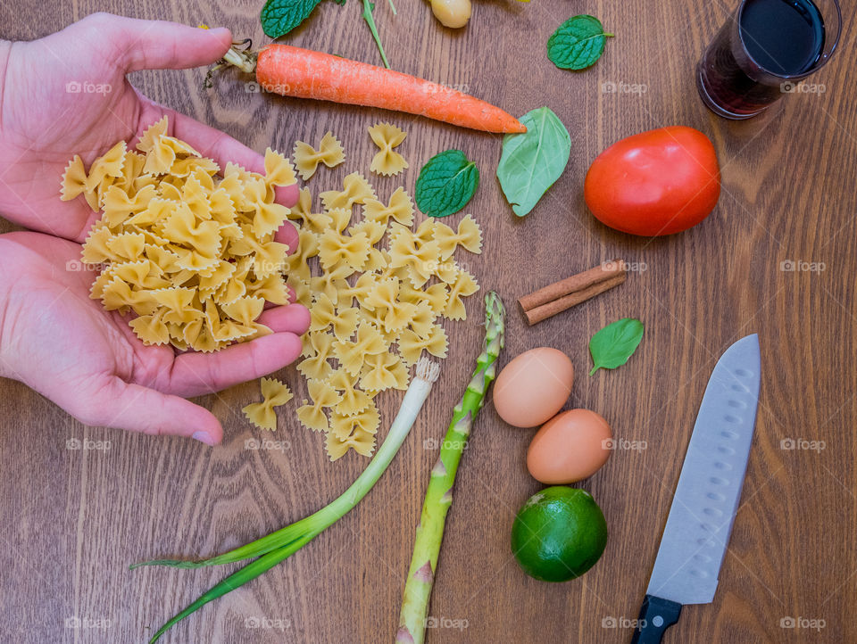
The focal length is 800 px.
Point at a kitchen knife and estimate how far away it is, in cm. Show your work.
Pixel: (703, 492)
Edge pixels: (655, 642), (754, 334)
Apparent size = sqrt((754 - 655)^2 + (642 - 334)^2) = 324 px
Physical size: about 20.9 cm
Depth = focal length * physical size / apparent size = 800 * 20.9 / 324 = 51.6 cm
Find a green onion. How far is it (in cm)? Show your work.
Pixel: (315, 521)
Edge pixels: (152, 641), (438, 374)
Apparent size = sqrt((438 - 152)^2 + (641 - 374)^2) = 391 px
Physical size: about 25.4 cm
Depth = focal length * physical size / apparent size = 800 * 25.4 / 391 = 52.0 cm
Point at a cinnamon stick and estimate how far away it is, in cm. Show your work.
Pixel: (573, 284)
Edge pixels: (520, 305), (624, 264)
Apparent size = sqrt((624 - 520)^2 + (305 - 264)^2) = 112 px
Physical size: about 7.3 cm
Depth = focal length * physical size / apparent size = 800 * 7.3 / 112 = 52.1 cm
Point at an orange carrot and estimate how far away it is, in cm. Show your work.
Pixel: (371, 89)
Edge pixels: (256, 62), (524, 127)
Apparent size = sqrt((524 - 256)^2 + (127 - 62)^2) = 276 px
Physical size: about 17.8 cm
Depth = focal length * physical size / apparent size = 800 * 17.8 / 276 = 51.6 cm
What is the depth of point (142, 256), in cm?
47.6
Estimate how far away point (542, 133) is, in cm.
52.4
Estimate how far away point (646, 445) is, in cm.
52.9
